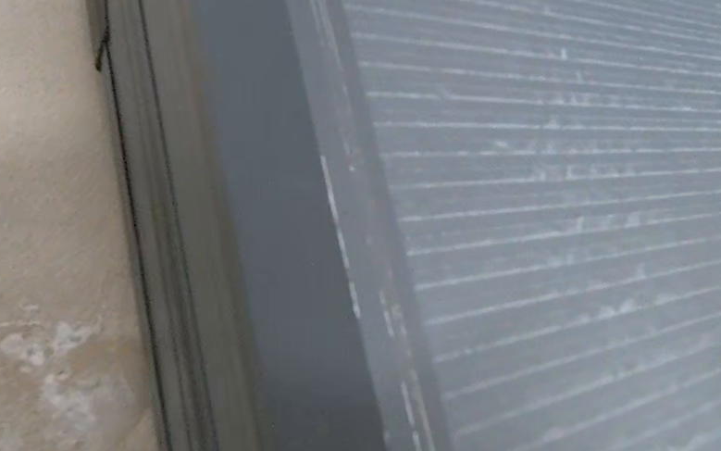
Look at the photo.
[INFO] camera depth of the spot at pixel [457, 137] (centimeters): 9.6
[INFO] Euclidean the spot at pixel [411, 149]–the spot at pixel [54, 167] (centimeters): 11.7
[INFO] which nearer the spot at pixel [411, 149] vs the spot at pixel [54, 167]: spot at pixel [411, 149]
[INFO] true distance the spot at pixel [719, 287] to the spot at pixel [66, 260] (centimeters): 15.1
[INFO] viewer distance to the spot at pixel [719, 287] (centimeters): 11.6
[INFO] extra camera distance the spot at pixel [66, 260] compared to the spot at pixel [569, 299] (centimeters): 6.8
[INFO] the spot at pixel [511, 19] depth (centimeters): 11.3
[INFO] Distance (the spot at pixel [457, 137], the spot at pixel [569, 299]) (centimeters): 3.0
